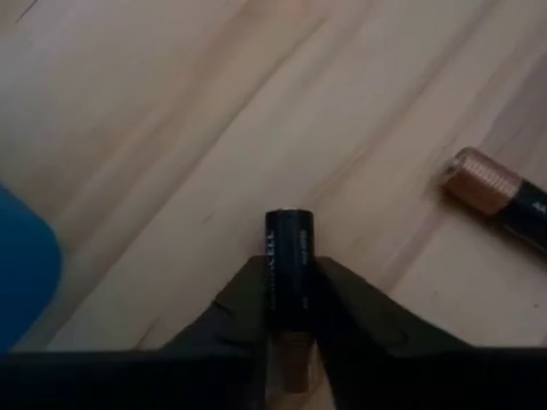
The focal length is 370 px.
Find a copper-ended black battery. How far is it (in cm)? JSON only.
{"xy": [530, 213], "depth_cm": 9.5}
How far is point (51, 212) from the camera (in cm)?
10.8
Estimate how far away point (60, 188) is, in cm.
10.9
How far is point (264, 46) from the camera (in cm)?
11.5
